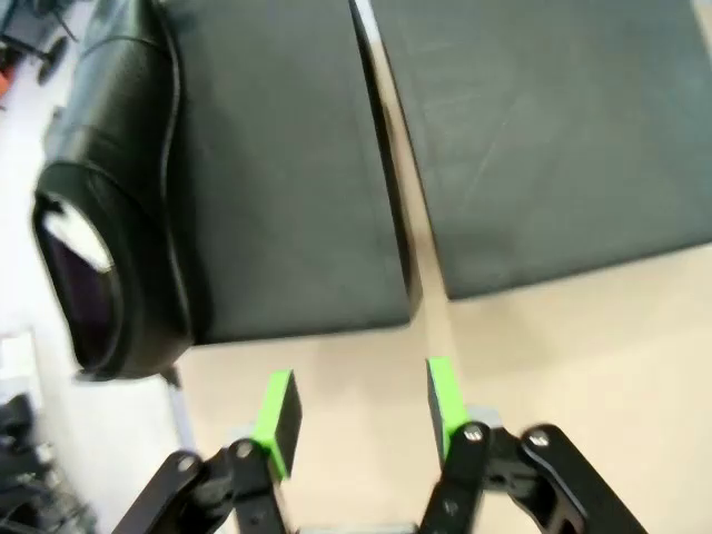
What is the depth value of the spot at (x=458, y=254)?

About 21.8 centimetres from the camera.

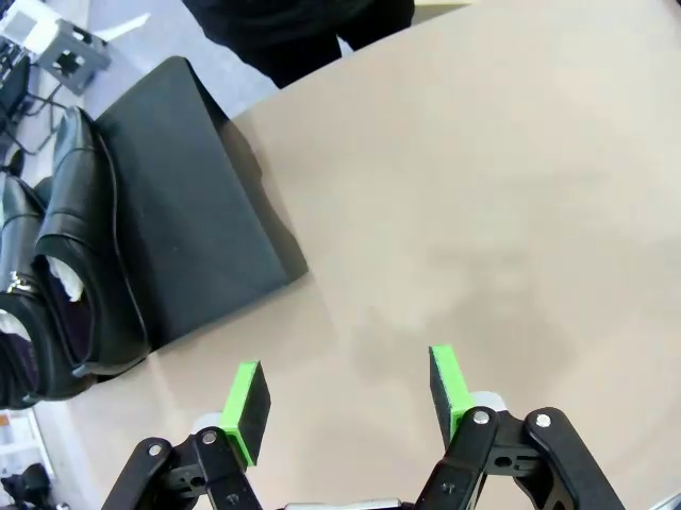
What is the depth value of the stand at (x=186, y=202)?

About 32.7 centimetres from the camera.

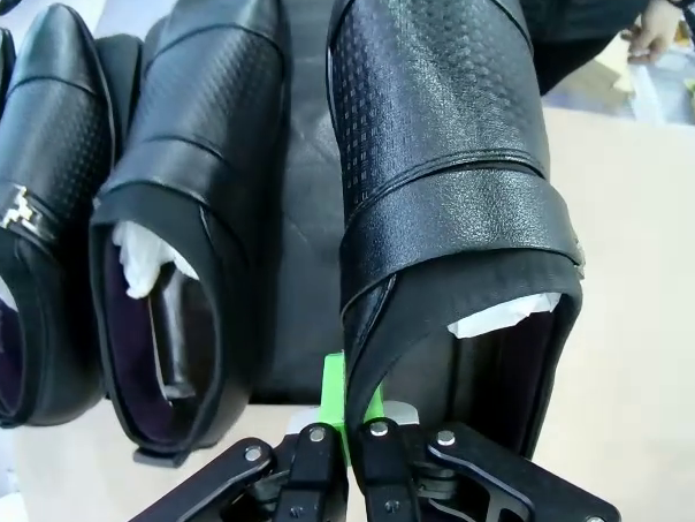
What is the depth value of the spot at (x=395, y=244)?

About 10.5 centimetres from the camera.

